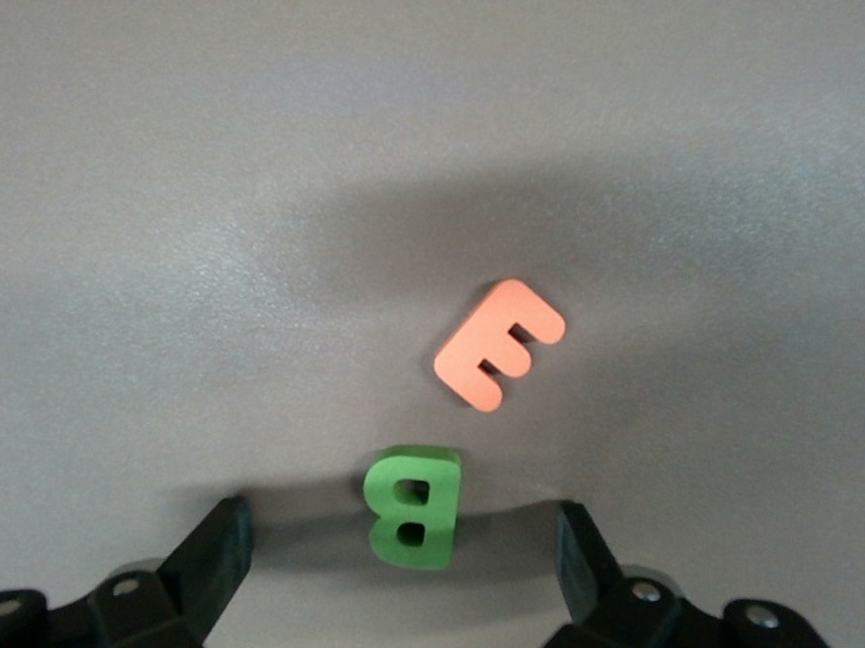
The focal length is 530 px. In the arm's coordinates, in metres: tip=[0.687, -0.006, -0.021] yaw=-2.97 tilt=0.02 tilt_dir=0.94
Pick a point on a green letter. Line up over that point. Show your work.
Green letter: pixel (412, 479)
Spot straight below the gripper: (403, 527)
Error right in the image ≈ 0.004 m
Error up in the image ≈ 0.022 m
Image right, in the arm's axes = (cos(yaw), sin(yaw)) = (cos(-2.97), sin(-2.97)) = (-0.985, -0.171)
Image up, in the arm's axes = (-sin(yaw), cos(yaw)) = (0.171, -0.985)
Move = error right × image right + error up × image up = 0.004 × (-0.985, -0.171) + 0.022 × (0.171, -0.985) = (0.000, -0.022) m
Target = tip + move = (0.687, -0.006) + (0.000, -0.022) = (0.687, -0.028) m
Length of the move = √(0.000² + (-0.022)²) = 0.022 m
Lined up already (within 0.02 m)? 0.022 ≥ 0.02, so no
